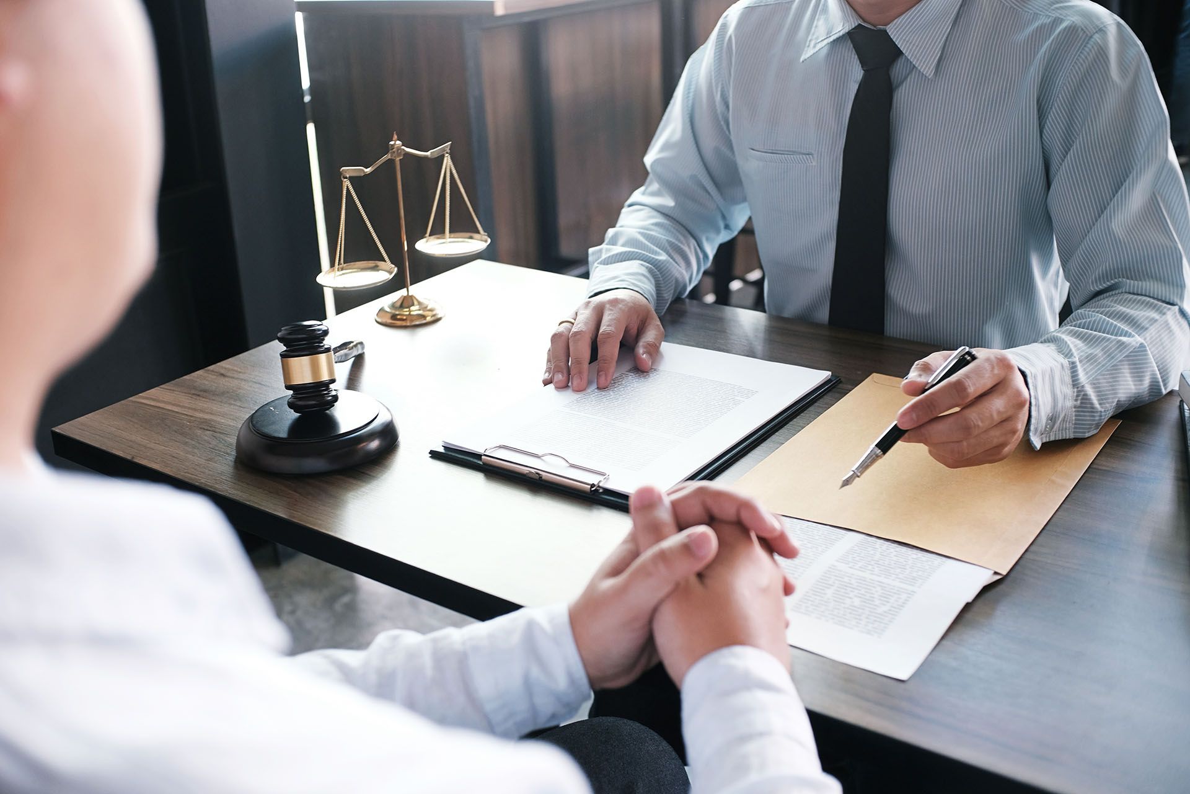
* **the black fountain pen near (896, 428) physical width:** 12 millimeters
* **length estimate for the black clipboard near (619, 497):** 310 millimeters
* **camera depth of the black fountain pen near (896, 428):** 1070 millimeters
* **true distance the brown envelope near (918, 482) to the black clipboard near (619, 497):** 216 millimeters
* **the black fountain pen near (896, 428) length estimate:** 134 millimeters
* **est. length of the printed document near (643, 417):** 305 millimeters
